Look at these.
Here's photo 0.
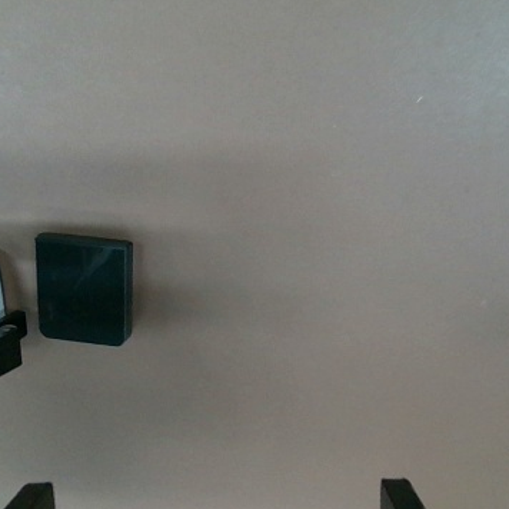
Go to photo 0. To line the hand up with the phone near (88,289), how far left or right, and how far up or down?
113 millimetres to the left / 30 millimetres up.

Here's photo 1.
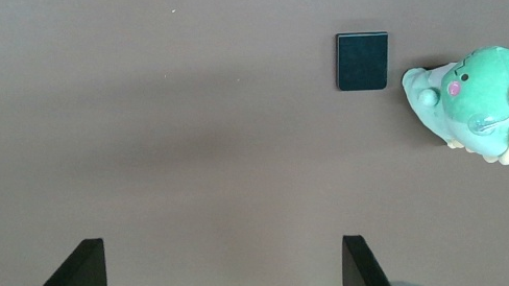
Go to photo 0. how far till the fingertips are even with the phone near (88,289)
260 millimetres.

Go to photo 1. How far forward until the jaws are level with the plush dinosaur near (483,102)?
270 millimetres.

